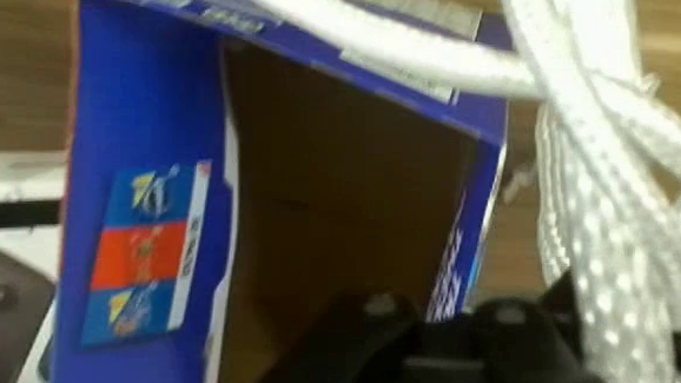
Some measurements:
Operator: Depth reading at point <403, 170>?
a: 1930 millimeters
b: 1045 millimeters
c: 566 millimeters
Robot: c
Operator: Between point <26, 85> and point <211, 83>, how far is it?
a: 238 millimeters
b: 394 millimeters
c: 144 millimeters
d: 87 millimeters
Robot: a
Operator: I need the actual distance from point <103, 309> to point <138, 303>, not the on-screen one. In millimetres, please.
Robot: 19 millimeters
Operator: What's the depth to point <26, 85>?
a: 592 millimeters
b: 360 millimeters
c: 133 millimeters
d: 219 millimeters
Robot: a
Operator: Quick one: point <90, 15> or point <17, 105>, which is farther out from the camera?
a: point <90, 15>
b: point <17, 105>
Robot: b
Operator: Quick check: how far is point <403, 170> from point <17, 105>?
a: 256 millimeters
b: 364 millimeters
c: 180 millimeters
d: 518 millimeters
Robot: a
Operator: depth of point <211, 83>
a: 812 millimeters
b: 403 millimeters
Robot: b
